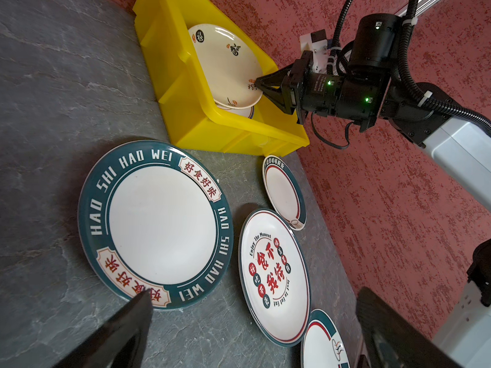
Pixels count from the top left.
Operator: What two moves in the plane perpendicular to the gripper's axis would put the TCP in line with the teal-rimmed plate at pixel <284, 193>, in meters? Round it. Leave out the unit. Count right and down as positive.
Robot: [0.08, 0.18]
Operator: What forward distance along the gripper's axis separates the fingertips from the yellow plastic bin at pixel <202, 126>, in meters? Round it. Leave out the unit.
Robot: 0.21
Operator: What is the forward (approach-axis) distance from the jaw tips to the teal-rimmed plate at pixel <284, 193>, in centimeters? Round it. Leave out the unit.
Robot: 39
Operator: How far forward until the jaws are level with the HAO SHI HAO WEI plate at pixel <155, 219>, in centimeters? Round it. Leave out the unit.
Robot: 13
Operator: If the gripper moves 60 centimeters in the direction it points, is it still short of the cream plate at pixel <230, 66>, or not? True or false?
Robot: False.
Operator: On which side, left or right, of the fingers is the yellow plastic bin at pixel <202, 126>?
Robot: left
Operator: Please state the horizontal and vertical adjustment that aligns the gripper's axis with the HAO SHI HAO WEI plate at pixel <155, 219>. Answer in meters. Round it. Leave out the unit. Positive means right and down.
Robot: [-0.11, 0.05]
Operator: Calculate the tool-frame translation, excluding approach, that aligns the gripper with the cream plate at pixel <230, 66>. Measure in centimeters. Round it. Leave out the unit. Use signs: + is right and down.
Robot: [-4, -9]
